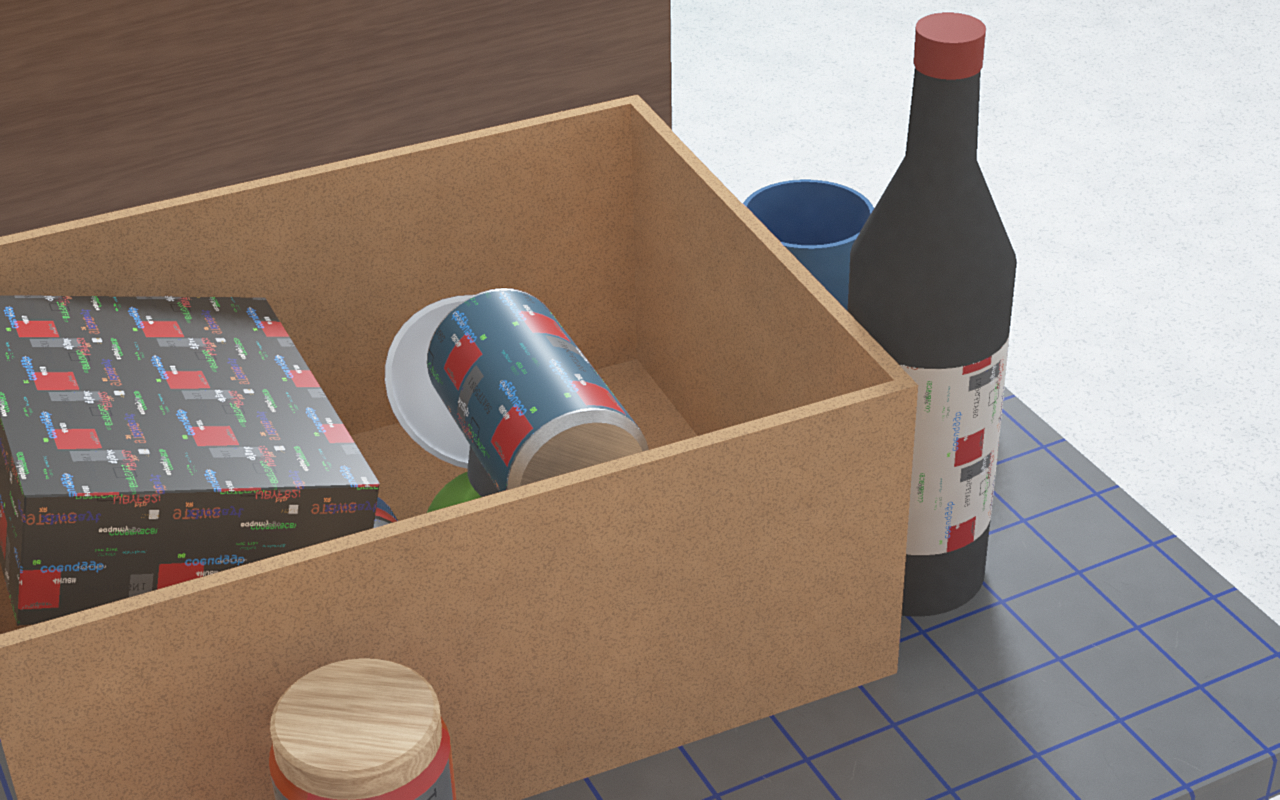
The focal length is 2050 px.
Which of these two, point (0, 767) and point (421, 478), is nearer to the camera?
point (0, 767)

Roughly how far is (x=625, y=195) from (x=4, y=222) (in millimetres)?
435

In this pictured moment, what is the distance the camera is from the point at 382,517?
3.168 ft

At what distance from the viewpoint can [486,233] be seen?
1106 millimetres

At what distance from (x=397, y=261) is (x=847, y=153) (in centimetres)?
185.7

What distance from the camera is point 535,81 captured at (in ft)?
4.714

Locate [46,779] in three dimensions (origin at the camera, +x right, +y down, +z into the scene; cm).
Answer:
(-23.3, 14.9, 80.2)

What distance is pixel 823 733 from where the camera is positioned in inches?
37.46

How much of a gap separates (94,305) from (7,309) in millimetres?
42

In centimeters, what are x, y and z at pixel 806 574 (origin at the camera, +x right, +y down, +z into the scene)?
(7.5, 7.8, 91.9)

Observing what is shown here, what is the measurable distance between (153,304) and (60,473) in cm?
19.1

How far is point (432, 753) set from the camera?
0.766 m

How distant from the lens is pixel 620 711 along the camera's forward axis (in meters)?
0.917

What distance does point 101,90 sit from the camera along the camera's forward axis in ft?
4.233

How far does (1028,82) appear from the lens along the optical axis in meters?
3.044

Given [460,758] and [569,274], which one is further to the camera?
[569,274]

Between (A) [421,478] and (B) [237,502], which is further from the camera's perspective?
(A) [421,478]
